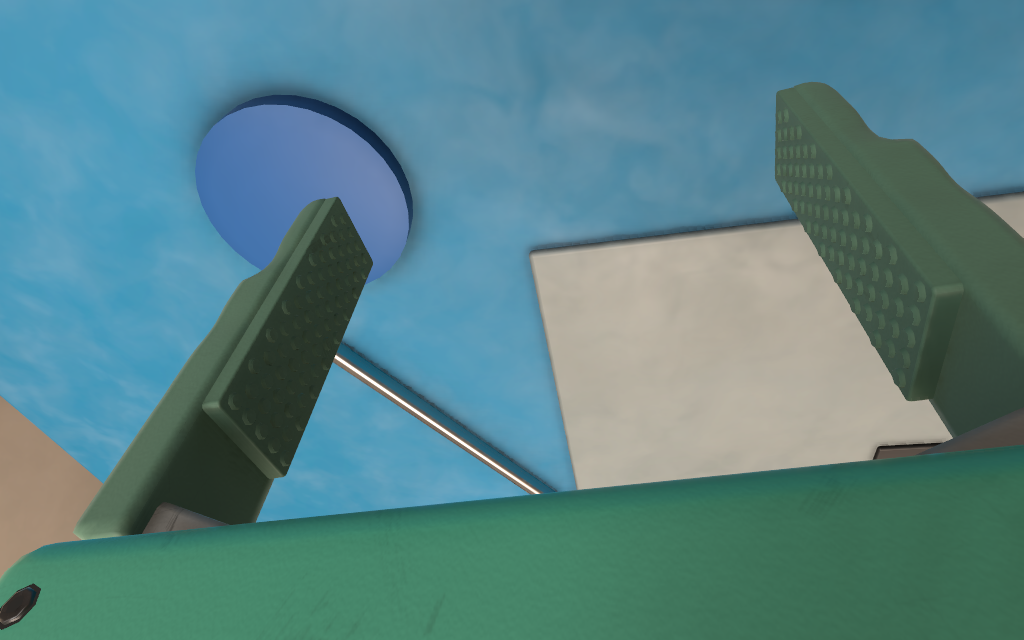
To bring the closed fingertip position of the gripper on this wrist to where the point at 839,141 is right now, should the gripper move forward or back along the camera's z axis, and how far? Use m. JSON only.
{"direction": "back", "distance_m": 0.040}

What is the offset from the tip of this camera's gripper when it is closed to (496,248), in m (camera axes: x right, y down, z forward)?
(-0.018, -0.008, 0.183)

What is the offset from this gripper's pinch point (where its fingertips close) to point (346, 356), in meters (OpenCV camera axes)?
(-0.118, 0.057, 0.236)

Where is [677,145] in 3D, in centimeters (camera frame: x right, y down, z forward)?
(8.0, -8.4, 27.9)

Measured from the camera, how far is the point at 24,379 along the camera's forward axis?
16.99 inches

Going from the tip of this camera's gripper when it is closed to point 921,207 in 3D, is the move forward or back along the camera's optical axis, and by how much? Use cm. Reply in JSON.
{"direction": "back", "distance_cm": 6.0}

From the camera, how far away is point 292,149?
0.275m

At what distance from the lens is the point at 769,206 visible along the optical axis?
29.8cm

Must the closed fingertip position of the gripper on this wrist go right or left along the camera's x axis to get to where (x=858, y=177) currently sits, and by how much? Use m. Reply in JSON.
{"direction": "right", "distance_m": 0.047}

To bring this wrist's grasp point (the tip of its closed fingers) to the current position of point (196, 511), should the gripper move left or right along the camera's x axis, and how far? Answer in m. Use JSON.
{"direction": "left", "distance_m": 0.059}

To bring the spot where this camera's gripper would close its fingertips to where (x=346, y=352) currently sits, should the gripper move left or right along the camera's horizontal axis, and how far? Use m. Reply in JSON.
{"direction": "left", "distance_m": 0.118}

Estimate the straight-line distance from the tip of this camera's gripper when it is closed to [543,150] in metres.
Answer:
0.151

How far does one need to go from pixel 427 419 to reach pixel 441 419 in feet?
0.039

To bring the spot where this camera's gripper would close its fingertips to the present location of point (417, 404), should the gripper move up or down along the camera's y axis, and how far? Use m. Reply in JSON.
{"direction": "down", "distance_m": 0.092}

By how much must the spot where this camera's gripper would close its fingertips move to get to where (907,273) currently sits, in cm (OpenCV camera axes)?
(4.4, 2.6, -6.4)

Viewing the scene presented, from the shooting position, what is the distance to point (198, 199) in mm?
316

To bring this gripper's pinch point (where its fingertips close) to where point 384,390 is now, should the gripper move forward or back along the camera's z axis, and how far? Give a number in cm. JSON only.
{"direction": "forward", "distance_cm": 25.1}

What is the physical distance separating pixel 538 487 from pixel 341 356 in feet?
0.651

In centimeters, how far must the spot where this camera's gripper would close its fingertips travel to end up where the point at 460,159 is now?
16.0
